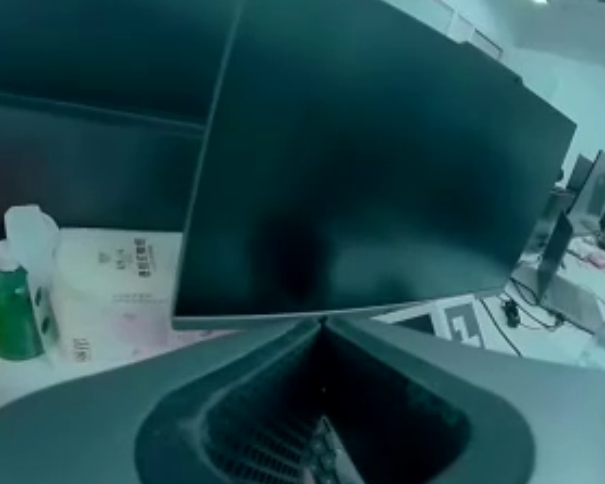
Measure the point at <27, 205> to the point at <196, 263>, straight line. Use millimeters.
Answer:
212
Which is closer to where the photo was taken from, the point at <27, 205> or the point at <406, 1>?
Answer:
point at <27, 205>
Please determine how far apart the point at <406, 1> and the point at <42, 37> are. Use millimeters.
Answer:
3642
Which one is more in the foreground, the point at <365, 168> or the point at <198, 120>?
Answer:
point at <365, 168>
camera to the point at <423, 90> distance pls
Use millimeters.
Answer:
267
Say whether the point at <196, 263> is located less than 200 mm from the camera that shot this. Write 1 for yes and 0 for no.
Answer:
0
